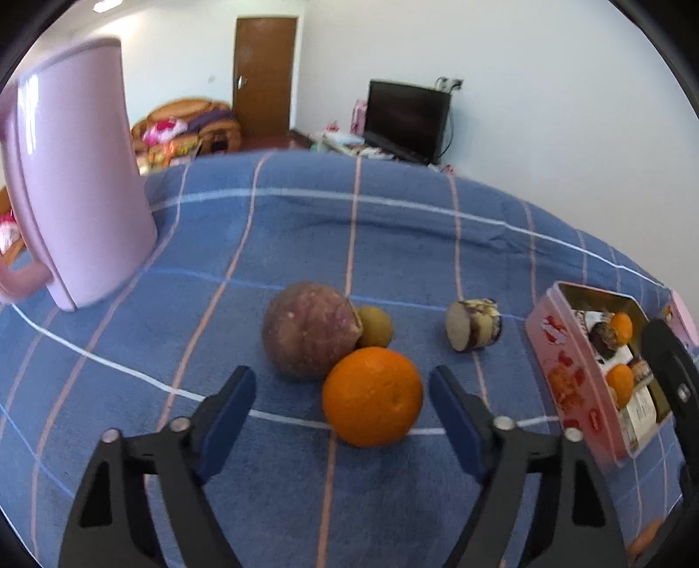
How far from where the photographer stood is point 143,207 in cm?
19.0

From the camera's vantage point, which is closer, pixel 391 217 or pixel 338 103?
pixel 391 217

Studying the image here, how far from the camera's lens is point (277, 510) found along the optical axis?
8.9cm

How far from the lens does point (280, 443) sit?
0.114 metres

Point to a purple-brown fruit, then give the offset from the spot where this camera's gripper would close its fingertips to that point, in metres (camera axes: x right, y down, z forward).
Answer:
(309, 334), offset (-0.014, -0.019, -0.015)

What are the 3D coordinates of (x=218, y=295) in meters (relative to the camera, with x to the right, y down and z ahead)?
(-0.086, -0.002, 0.174)

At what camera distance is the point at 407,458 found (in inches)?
4.50

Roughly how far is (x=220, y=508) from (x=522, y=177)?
4.595 ft

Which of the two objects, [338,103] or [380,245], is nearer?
[380,245]

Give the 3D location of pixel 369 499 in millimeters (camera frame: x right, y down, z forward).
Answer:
(13, 93, 98)

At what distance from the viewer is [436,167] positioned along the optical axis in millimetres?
1263

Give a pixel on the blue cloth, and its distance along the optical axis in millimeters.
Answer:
(261,503), 91 millimeters

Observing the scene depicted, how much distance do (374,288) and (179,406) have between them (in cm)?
15.1

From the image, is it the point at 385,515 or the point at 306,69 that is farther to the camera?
the point at 306,69

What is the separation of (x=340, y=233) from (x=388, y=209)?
0.045 metres

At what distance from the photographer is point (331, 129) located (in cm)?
194.9

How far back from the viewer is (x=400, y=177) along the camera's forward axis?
218 mm

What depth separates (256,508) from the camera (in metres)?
0.088

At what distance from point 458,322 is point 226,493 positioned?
0.531 ft
